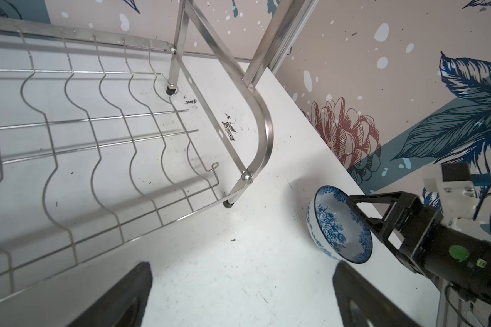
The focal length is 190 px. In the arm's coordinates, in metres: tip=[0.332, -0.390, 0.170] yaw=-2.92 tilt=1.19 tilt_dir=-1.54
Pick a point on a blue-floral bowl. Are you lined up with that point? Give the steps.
Blue-floral bowl: pixel (339, 233)
Where the gripper would land if lowered vertically: (177, 301)
Error right in the image ≈ 0.265 m
Error up in the image ≈ 0.099 m
Image right, in the arm's axes = (cos(yaw), sin(yaw)) = (cos(-2.92), sin(-2.92)) = (-0.976, -0.220)
Image up, in the arm's axes = (-sin(yaw), cos(yaw)) = (0.220, -0.976)
Move = error right × image right + error up × image up = 0.265 × (-0.976, -0.220) + 0.099 × (0.220, -0.976) = (-0.237, -0.155) m
New position = tip + move = (0.332, -0.390) + (-0.237, -0.155) = (0.095, -0.545) m
Length of the move = √((-0.237)² + (-0.155)²) = 0.283 m
Lined up (within 0.02 m)? 0.283 ≥ 0.02, so no
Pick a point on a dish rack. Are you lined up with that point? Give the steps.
Dish rack: pixel (93, 170)
Where the gripper would land if lowered vertically: (177, 301)
Error right in the image ≈ -0.129 m
Error up in the image ≈ 0.121 m
Image right, in the arm's axes = (cos(yaw), sin(yaw)) = (cos(-2.92), sin(-2.92)) = (-0.976, -0.220)
Image up, in the arm's axes = (-sin(yaw), cos(yaw)) = (0.220, -0.976)
Move = error right × image right + error up × image up = -0.129 × (-0.976, -0.220) + 0.121 × (0.220, -0.976) = (0.153, -0.090) m
New position = tip + move = (0.332, -0.390) + (0.153, -0.090) = (0.485, -0.480) m
Length of the move = √(0.153² + (-0.090)²) = 0.178 m
Lined up (within 0.02 m)? 0.178 ≥ 0.02, so no
